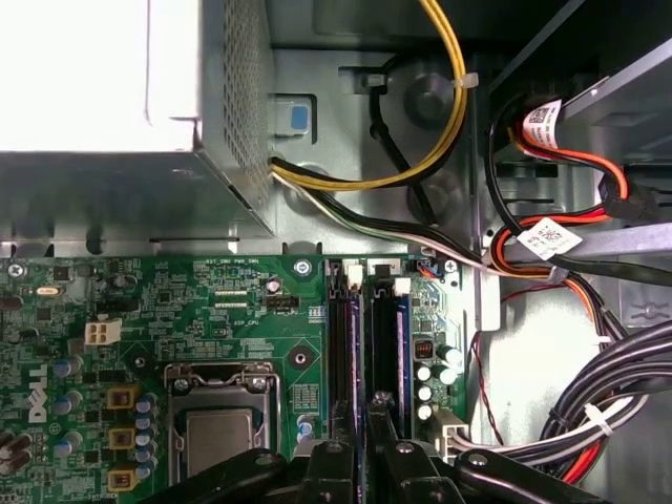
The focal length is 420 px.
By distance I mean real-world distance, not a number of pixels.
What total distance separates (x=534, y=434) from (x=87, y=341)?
0.227 m

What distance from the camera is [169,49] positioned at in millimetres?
60

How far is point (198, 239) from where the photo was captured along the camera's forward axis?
20.3 cm

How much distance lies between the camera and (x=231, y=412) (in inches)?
7.54

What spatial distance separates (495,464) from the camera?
95 millimetres

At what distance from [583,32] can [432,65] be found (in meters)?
0.090

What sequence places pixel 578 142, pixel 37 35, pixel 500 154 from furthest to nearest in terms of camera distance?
pixel 500 154 → pixel 578 142 → pixel 37 35

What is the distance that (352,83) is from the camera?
219mm

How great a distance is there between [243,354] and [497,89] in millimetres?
180

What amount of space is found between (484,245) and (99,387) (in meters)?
0.200

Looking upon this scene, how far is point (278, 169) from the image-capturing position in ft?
0.619

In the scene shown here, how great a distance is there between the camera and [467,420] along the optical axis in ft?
0.702

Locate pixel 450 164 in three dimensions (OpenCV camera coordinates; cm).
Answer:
(6.1, -4.9, 21.9)

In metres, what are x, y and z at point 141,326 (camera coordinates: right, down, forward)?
(-0.091, 0.032, 0.196)

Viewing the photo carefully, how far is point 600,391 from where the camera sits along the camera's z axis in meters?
0.157

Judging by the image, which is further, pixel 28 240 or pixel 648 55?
pixel 28 240

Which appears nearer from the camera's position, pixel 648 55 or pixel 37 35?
pixel 37 35

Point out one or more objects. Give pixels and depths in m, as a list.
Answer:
- green board [264, 348]: 0.199 m
- processor [215, 431]: 0.190 m
